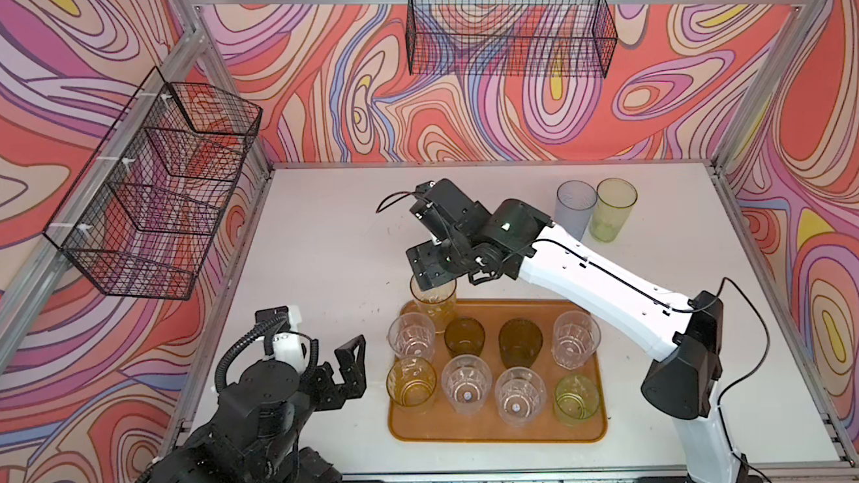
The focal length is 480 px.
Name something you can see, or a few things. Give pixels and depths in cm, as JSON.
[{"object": "brown short glass front", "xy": [462, 335], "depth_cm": 85.8}, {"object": "yellow short plastic glass", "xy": [411, 381], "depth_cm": 87.0}, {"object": "brown tall glass", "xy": [520, 339], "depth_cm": 84.9}, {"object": "clear faceted glass", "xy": [413, 335], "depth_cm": 91.2}, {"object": "clear faceted glass front", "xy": [466, 379], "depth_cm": 87.0}, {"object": "green tall glass", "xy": [616, 197], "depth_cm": 98.3}]
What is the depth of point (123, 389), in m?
0.770
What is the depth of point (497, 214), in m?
0.559
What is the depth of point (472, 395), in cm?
84.9
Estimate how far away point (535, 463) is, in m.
0.801
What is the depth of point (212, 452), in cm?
48.8
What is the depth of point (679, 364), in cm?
46.7
